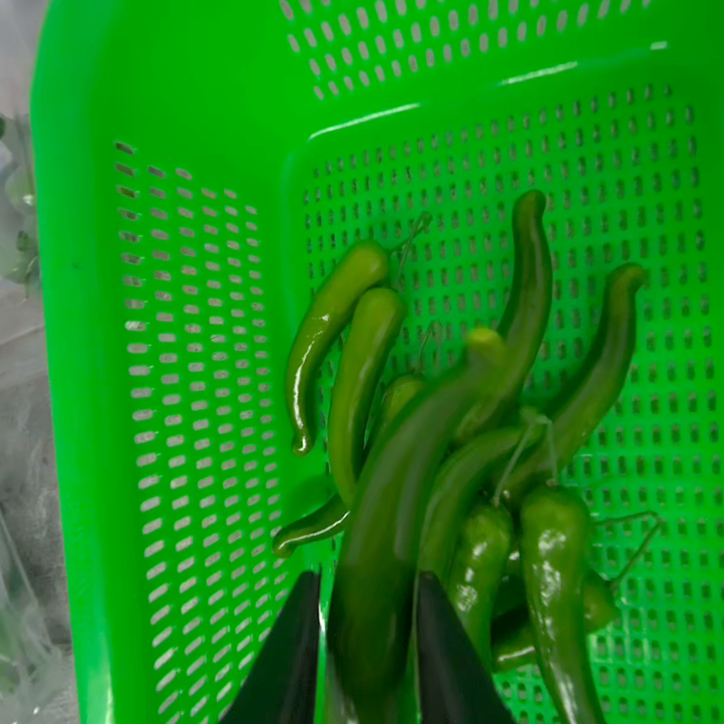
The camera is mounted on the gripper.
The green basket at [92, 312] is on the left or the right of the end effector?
left
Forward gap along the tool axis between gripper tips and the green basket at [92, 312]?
59 millimeters
